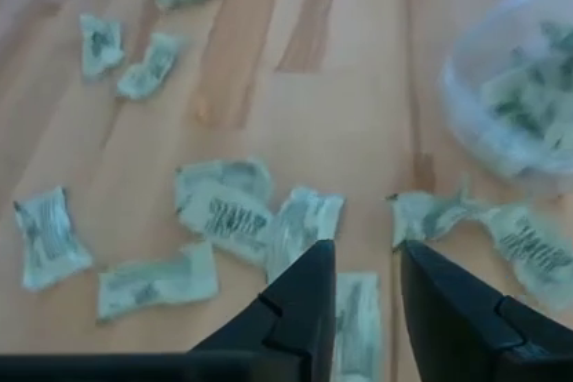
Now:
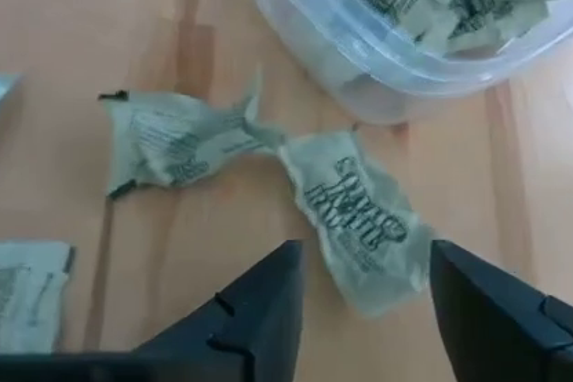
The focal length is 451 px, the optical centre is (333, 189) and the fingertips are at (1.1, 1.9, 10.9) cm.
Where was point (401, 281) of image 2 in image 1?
[572, 288]
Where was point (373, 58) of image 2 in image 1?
[529, 159]
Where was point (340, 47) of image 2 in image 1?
[507, 155]
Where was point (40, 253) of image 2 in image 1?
[367, 278]
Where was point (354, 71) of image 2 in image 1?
[518, 167]
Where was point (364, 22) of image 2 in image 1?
[520, 139]
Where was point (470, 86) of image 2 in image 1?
out of view
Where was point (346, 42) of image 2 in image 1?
[510, 152]
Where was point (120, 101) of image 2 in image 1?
[395, 199]
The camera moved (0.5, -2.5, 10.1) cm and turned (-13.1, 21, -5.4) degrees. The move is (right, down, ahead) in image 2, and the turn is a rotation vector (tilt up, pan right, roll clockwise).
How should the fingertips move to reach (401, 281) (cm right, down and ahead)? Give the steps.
In image 1: (572, 288)
Lens distortion: small
Without the rotation = (572, 288) rotated by (13.1, -21, 5.4) degrees = (380, 189)
Shift in y = 189 - 281 = -92 px
Pixels from centre = 189 - 189 = 0 px
Depth = (focal length * move down - pixels from centre * move ahead) / shift = (451 * (-2.5) - 0 * 10.1) / (-92) = (-1127.5 - 0) / (-92) = -1127.5 / (-92) = 12.3 cm
Right of the camera = (x - centre x) * depth / focal length = (401 - 333) * 12.3 / 451 = 1.9 cm
Down from the camera = (y - centre y) * depth / focal length = (281 - 189) * 12.3 / 451 = 2.5 cm
Offset = (right, down, depth) - fingertips = (1.9, 2.5, 12.3) - (1.1, 1.9, 10.9) = (0.8, 0.6, 1.4) cm
Would the fingertips close on that exact spot? maybe
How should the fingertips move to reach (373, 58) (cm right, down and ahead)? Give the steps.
In image 1: (529, 159)
Lens distortion: small, but there's too little parallax to triangulate reliably
Estimated depth ~ 10.1 cm
Right of the camera = (x - centre x) * depth / focal length = (373 - 333) * 10.1 / 451 = 0.9 cm
Down from the camera = (y - centre y) * depth / focal length = (58 - 189) * 10.1 / 451 = -2.9 cm
Offset = (right, down, depth) - fingertips = (0.9, -2.9, 10.1) - (1.1, 1.9, 10.9) = (-0.2, -4.8, -0.8) cm
Would the fingertips close on that exact spot? no
